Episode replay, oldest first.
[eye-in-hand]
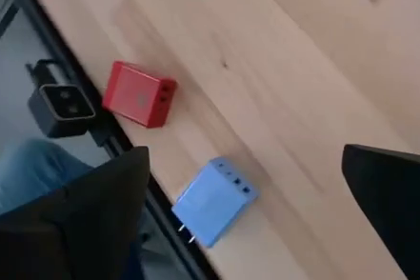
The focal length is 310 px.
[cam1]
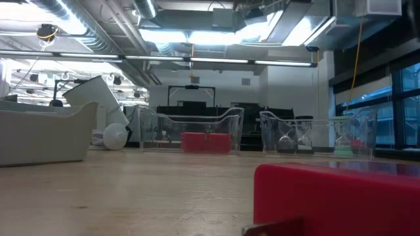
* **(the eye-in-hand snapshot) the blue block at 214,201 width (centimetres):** 6.2
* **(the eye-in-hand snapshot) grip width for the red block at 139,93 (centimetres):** 6.0
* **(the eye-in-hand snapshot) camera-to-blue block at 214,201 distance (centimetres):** 24.1
